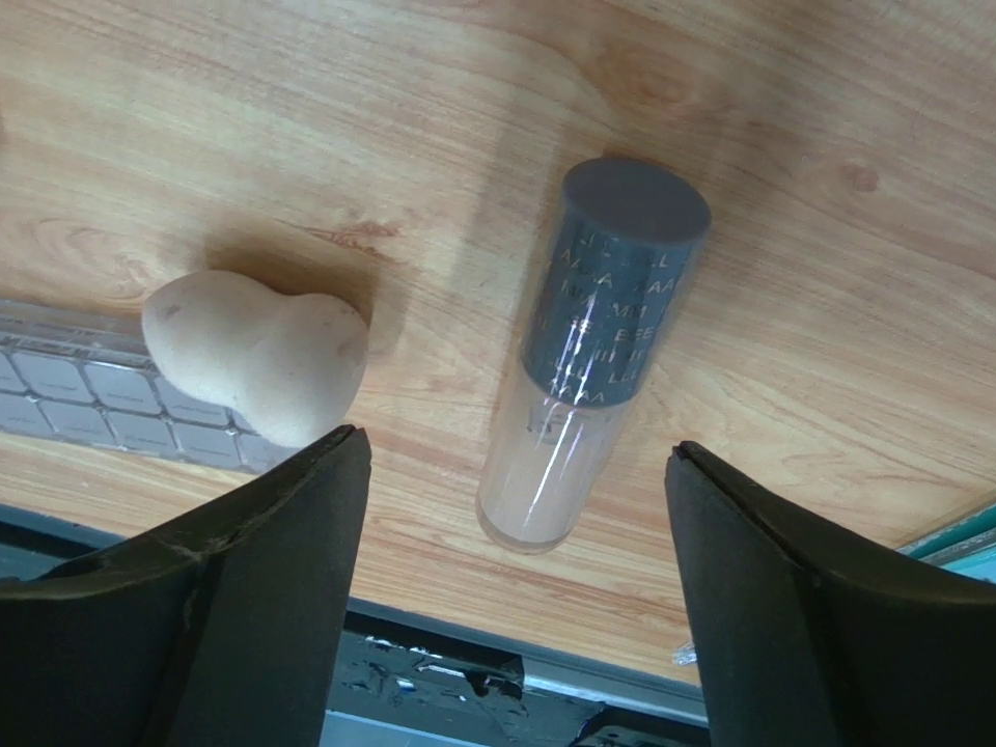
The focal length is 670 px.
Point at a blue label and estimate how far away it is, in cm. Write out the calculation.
Location: (613, 278)
Opposite edges: (539, 297), (658, 334)
Size in pixels = sqrt((658 - 539)^2 + (334 - 297)^2) = 125 px
Real size: about 2.6 cm
Depth = focal length * real size / size in pixels = 670 * 2.6 / 125 = 13.9 cm
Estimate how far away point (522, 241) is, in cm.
15.8
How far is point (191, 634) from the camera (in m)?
0.069
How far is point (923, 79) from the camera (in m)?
0.122
